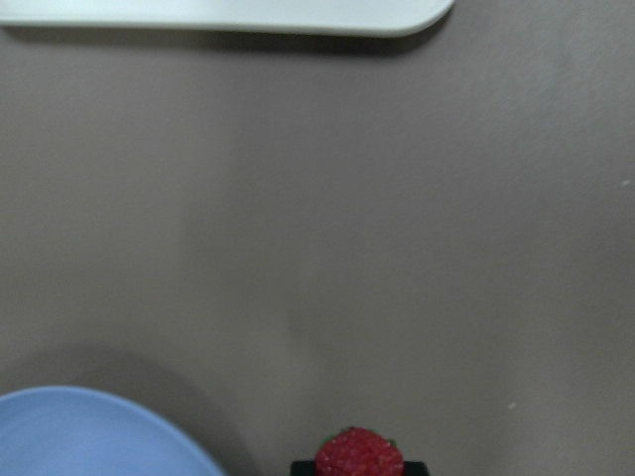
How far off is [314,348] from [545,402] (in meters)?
0.109

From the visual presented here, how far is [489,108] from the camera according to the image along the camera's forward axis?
0.221 m

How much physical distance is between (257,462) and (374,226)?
0.433ft

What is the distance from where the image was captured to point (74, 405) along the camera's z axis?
246mm

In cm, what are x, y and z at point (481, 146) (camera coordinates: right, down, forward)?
(7.8, -4.3, 22.1)

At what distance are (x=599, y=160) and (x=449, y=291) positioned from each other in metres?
0.091

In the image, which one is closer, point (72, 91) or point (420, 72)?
point (420, 72)

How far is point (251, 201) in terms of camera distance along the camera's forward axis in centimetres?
24.0

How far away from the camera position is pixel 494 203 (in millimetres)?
217

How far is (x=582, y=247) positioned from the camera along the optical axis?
0.208 metres

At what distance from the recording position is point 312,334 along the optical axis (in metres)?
0.229

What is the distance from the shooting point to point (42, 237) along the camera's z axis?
0.870 ft

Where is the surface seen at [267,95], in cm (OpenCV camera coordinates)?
(-2.7, -7.4, 24.2)

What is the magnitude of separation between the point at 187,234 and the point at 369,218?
0.322 feet

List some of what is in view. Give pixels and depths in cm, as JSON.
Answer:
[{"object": "small bumpy red strawberry", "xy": [359, 454], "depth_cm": 14.5}, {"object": "round blue-grey plate", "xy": [89, 432], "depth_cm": 24.8}]

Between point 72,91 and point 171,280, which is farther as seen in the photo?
point 72,91

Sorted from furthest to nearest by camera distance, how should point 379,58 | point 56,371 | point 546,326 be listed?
point 56,371 > point 379,58 > point 546,326

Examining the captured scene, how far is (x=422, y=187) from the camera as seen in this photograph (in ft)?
0.736
